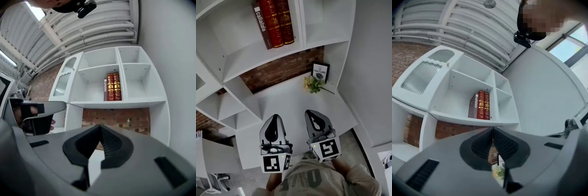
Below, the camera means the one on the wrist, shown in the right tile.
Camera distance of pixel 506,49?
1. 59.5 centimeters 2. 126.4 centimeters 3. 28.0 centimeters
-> 2
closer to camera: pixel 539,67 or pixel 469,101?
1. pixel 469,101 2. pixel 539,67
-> 1
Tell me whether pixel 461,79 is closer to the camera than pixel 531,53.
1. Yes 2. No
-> 1
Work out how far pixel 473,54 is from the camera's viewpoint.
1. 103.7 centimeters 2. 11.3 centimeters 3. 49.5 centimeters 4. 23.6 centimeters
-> 1
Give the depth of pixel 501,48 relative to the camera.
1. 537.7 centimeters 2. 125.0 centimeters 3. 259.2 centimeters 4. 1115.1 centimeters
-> 2
